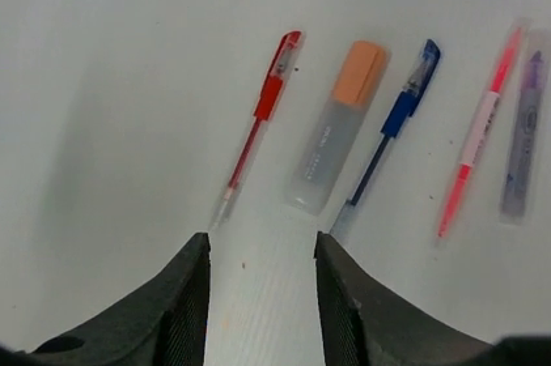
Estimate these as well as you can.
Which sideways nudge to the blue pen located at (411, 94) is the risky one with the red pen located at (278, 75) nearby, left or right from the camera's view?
left
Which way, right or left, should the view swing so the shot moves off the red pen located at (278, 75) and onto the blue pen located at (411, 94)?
right
